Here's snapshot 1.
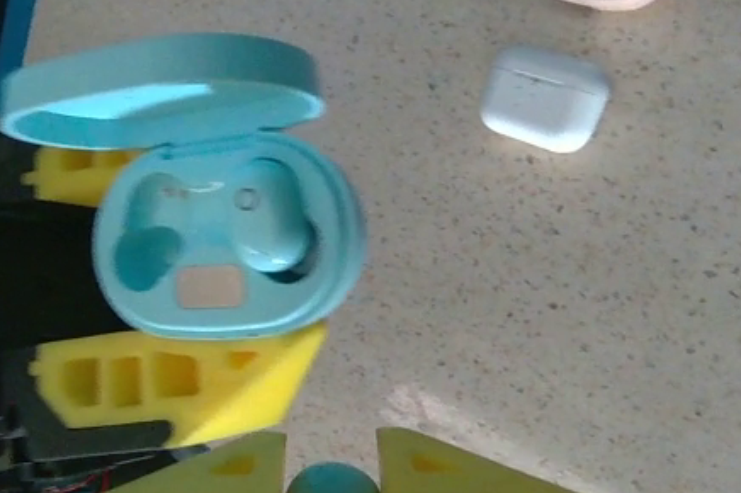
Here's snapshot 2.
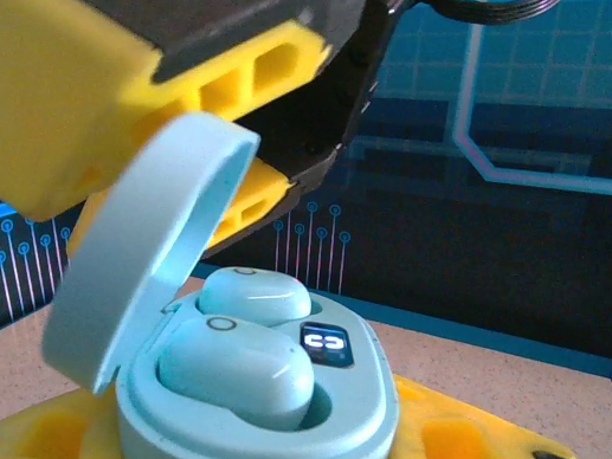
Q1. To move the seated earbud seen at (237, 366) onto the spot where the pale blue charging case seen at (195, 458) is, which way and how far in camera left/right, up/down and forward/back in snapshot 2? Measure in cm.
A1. Left 0.4 centimeters, down 0.7 centimeters, back 1.0 centimeters.

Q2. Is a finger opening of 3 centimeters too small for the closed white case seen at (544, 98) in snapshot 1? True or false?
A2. True.

